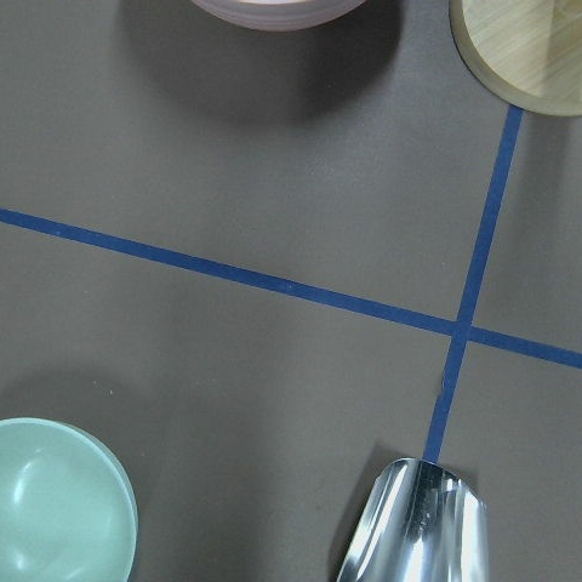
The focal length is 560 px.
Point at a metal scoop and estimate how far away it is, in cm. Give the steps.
Location: (417, 532)
Edges: (359, 520), (486, 520)
Size in the image = 486 - 359 = 127 px
True size ≈ 8.1 cm
Distance = focal length · true size / size in the image = 560 · 8.1 / 127 = 35.7 cm
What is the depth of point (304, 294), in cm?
38.6
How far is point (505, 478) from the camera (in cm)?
36.7
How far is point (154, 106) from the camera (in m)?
0.40
